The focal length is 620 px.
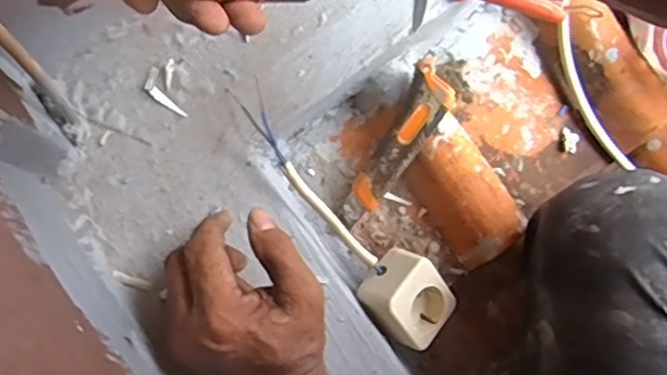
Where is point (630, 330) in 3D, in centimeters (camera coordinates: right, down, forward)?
(19.8, 9.6, 41.0)

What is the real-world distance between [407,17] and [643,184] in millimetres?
220

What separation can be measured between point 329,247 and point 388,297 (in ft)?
0.29

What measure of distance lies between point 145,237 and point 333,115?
0.20 meters

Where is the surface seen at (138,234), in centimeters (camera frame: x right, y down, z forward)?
(-14.3, 3.4, 45.3)

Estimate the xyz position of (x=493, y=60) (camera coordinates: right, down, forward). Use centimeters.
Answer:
(15.2, -12.0, 58.4)

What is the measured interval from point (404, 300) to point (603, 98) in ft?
0.88

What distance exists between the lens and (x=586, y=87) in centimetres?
56.9

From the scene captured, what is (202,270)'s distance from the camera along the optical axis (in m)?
0.38

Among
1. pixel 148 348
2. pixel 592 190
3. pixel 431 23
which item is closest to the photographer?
pixel 148 348

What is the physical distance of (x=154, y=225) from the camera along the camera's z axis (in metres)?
0.46

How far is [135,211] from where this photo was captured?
1.491 feet

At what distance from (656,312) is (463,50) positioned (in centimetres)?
28.9

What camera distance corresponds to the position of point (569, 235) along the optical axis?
0.45 metres

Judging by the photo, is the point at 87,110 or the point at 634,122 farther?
the point at 634,122

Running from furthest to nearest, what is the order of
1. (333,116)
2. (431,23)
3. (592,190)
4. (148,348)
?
1. (333,116)
2. (431,23)
3. (592,190)
4. (148,348)

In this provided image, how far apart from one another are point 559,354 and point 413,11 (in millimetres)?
286

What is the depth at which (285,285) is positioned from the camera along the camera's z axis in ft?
1.30

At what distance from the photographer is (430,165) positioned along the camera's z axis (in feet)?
1.76

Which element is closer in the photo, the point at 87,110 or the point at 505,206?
the point at 87,110

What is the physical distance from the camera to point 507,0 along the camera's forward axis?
497 millimetres

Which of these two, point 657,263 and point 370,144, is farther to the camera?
point 370,144

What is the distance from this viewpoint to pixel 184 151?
0.47 metres
